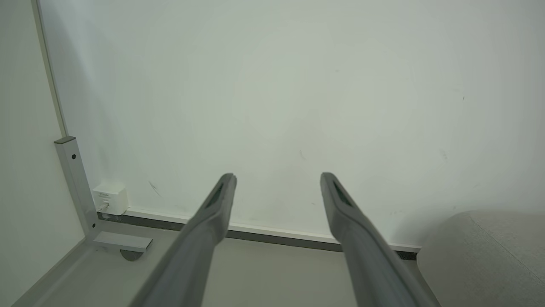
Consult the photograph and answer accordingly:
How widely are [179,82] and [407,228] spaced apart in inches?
34.27

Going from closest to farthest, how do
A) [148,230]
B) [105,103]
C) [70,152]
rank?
[70,152] → [105,103] → [148,230]

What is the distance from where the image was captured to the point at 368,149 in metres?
0.60

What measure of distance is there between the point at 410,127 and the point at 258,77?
1.459 feet

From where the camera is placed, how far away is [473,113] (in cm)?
54.8

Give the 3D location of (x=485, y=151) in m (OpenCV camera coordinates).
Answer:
(0.638, -0.039, 0.590)

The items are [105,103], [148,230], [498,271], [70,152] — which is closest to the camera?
[498,271]

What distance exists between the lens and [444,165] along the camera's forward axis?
24.21 inches

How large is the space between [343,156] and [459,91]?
0.35m

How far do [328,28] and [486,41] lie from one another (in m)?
0.40

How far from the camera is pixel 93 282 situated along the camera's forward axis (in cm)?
54.2

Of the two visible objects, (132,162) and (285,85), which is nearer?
(285,85)

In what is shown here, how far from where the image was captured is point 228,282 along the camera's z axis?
60.8 centimetres

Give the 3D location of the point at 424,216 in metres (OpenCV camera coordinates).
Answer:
(0.522, 0.182, 0.696)

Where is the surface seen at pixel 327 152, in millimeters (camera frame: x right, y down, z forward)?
(162, -35, 612)

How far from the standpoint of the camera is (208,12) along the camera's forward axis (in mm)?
479

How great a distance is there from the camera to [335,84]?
53.5 centimetres

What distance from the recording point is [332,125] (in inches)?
22.82

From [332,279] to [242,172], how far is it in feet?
1.47

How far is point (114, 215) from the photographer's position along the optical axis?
2.301ft

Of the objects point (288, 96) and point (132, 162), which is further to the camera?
point (132, 162)

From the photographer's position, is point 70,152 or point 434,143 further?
point 434,143

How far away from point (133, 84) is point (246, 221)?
543 mm
